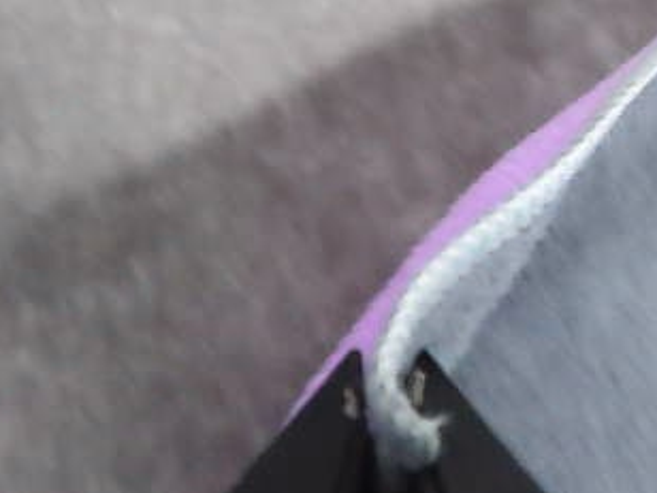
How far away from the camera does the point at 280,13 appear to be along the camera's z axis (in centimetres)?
14.6

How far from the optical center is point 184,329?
139mm

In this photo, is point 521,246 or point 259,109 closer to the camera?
point 259,109

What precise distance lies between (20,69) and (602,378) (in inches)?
4.48

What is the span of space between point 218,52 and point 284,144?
0.017 metres

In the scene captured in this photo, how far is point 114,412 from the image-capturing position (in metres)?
0.134

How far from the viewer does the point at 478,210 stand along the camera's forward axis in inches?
5.87

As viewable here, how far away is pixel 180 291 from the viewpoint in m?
0.139

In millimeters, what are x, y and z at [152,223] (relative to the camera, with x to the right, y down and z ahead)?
(-24, -3, 137)

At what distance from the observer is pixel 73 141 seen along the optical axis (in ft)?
0.431

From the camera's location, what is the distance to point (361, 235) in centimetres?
15.3

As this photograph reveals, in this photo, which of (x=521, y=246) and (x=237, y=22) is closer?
(x=237, y=22)

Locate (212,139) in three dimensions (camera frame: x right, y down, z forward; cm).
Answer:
(-1.7, -1.6, 14.1)

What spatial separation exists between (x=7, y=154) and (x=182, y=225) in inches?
1.00

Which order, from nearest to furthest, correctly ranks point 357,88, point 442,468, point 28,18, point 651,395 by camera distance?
point 442,468, point 28,18, point 357,88, point 651,395

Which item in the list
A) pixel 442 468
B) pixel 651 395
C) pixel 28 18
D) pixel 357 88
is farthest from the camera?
pixel 651 395

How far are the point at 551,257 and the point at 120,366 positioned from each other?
3.12 inches

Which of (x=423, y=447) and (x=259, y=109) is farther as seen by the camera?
(x=259, y=109)

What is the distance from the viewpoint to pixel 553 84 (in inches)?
6.84

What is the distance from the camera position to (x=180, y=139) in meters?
0.139

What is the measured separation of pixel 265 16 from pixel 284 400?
0.058 m

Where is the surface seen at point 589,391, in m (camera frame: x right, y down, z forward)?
(0.047, 0.026, 0.177)
